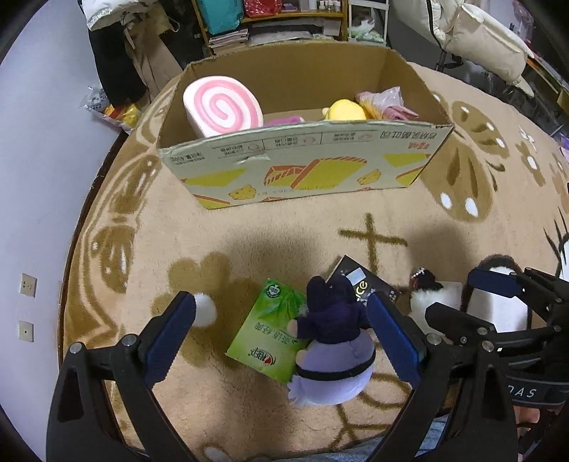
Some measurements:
The distance from the camera to the surface at 373,130 is 14 centimeters.
The surface at 141,302 sits deeper in the scene than the surface at 433,275, by 3 centimeters.
Straight-line distance, the surface at 312,406 to the surface at 433,275: 17 centimeters.
Comparing the surface at 249,202 with the surface at 312,406, the object at greater depth is the surface at 249,202.
The camera is separated from the surface at 261,248 by 22 centimeters.
As far as I can tell, the surface at 315,273 is 20 centimeters from the camera.
